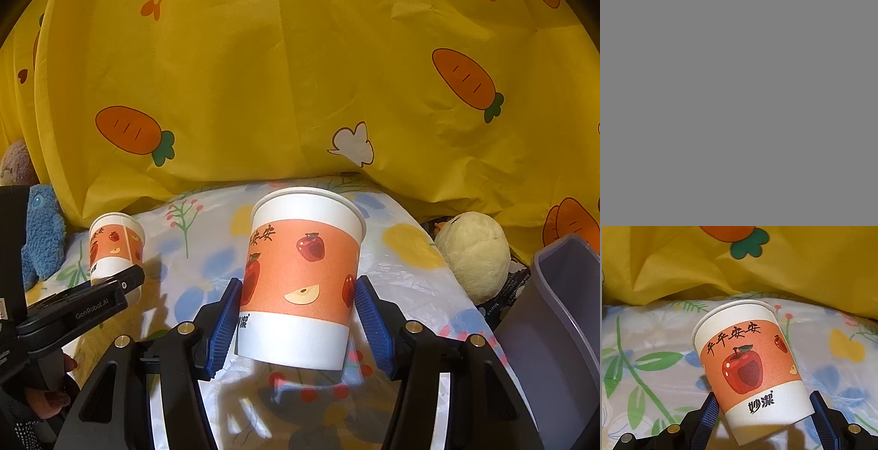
Query: The floral sheet at (623, 398) closer than 9 cm to the lens? Answer yes or no.
Result: No
Query: What depth does the camera see the spot at pixel (641, 279) at? Answer in cm. Just the number.
Result: 19.8
Query: For this image, determine the depth of the spot at pixel (845, 445). Answer in cm. Just the number.
Result: 5.5
Query: Work out how far the spot at pixel (775, 229) is from the camera's viewpoint. Answer in cm. Just the number.
Result: 22.2
Query: Is the spot at pixel (798, 433) or the spot at pixel (804, 247) the nearer one?
Result: spot at pixel (798, 433)
Query: checking depth order, the spot at pixel (765, 295) or the spot at pixel (732, 374) nearer the camera?
Result: spot at pixel (732, 374)
Query: distance from the floral sheet at (623, 398) to the spot at pixel (798, 433)? Answer in cm. Just the number.
Result: 17.6
